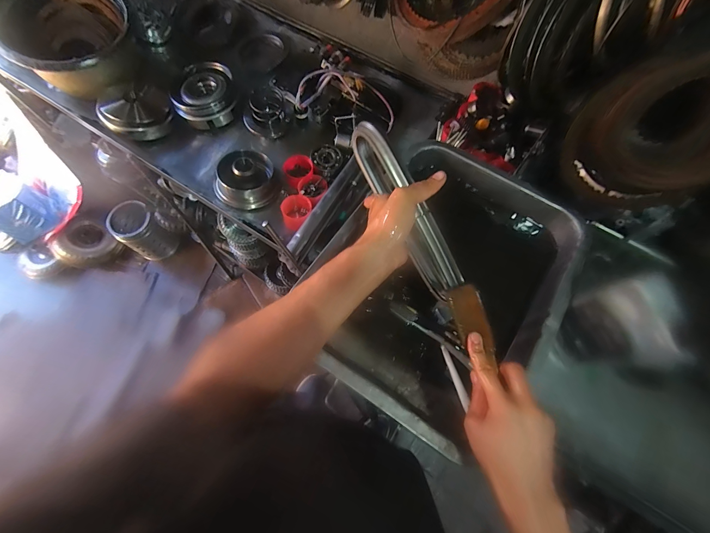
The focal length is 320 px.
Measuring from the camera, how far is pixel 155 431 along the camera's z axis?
342 mm

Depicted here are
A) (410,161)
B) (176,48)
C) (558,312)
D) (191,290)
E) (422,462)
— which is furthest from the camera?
(191,290)

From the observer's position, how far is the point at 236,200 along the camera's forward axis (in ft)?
2.487

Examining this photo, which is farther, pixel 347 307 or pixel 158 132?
pixel 158 132

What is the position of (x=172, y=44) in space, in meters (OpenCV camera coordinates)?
(-0.565, -0.687, 0.999)

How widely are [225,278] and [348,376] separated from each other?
1.264 meters

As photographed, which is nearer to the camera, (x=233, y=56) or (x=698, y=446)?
(x=698, y=446)

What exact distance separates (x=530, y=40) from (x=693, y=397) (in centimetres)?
65.2

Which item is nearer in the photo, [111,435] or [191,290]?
[111,435]

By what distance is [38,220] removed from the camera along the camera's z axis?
158.4 cm

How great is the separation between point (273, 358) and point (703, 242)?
0.895 metres

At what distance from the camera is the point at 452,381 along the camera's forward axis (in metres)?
0.540

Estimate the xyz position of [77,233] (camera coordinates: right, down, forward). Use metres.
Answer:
(-1.388, -0.164, 1.611)

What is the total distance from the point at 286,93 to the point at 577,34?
668mm

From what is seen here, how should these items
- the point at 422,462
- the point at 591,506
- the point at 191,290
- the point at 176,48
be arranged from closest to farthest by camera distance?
the point at 591,506
the point at 176,48
the point at 422,462
the point at 191,290

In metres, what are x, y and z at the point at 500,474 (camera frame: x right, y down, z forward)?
(0.147, 0.211, 0.327)

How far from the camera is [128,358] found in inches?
61.49

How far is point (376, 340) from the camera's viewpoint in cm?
56.4

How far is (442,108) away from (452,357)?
670 mm

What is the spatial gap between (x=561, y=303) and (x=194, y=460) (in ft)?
1.837

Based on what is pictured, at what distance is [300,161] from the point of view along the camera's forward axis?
76.8 centimetres

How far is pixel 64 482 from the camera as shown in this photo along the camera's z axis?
29.0 cm

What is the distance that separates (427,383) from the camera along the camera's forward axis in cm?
54.2
